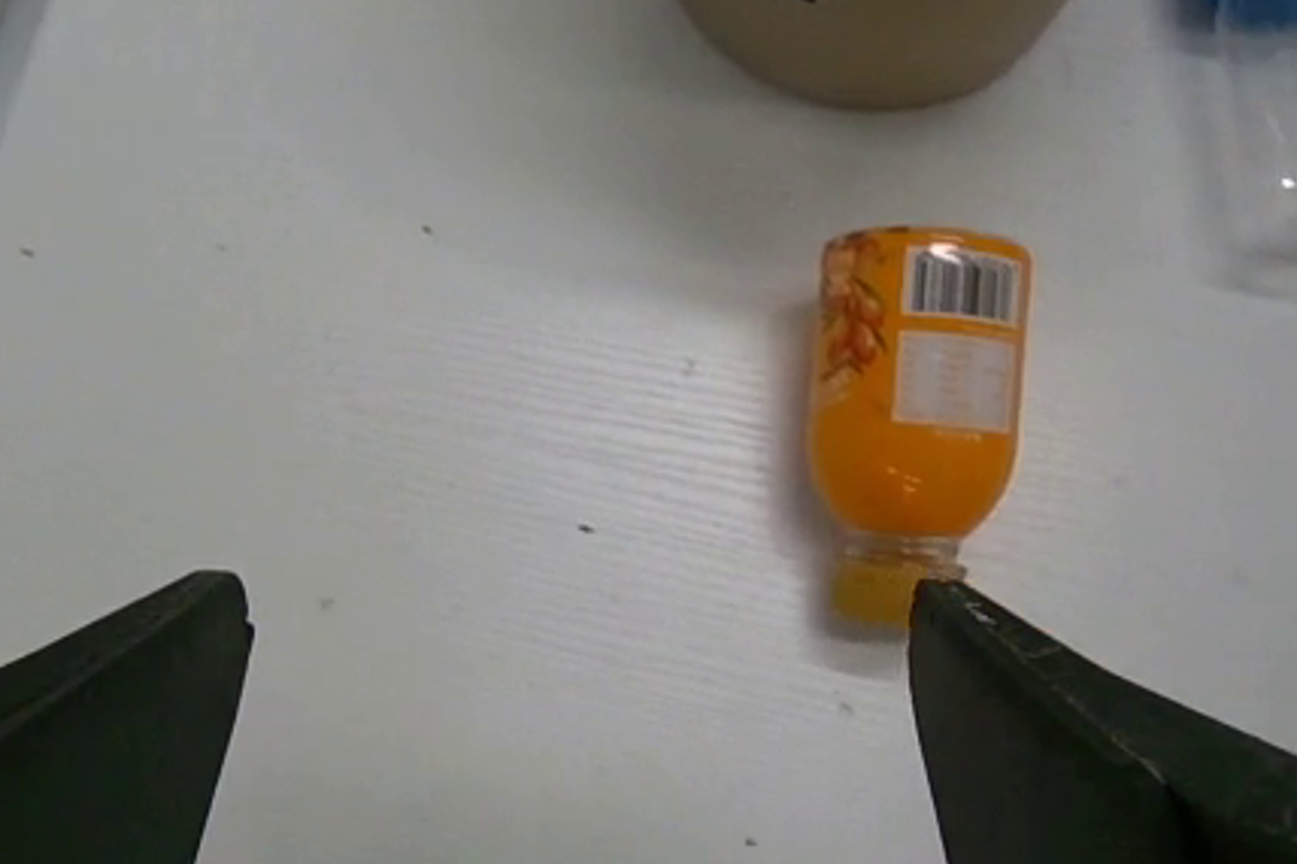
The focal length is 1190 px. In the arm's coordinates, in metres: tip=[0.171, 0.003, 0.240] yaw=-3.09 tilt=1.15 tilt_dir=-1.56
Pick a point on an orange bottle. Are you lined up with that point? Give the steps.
Orange bottle: pixel (922, 307)
Spot straight below the gripper: (549, 714)
Gap right in the picture ~ 0.103 m
Gap up in the picture ~ 0.108 m
Picture right, in the arm's axes = (cos(yaw), sin(yaw)) = (cos(-3.09), sin(-3.09)) = (-0.999, -0.052)
Picture up, in the arm's axes = (-sin(yaw), cos(yaw)) = (0.052, -0.999)
Move = gap right * picture right + gap up * picture up = 0.103 * (-0.999, -0.052) + 0.108 * (0.052, -0.999) = (-0.097, -0.113) m
Target = tip + move = (0.171, 0.003) + (-0.097, -0.113) = (0.074, -0.110) m
Distance to move = sqrt((-0.097)**2 + (-0.113)**2) = 0.149 m
Lined up (within 0.02 m)? 0.149 >= 0.02, so no
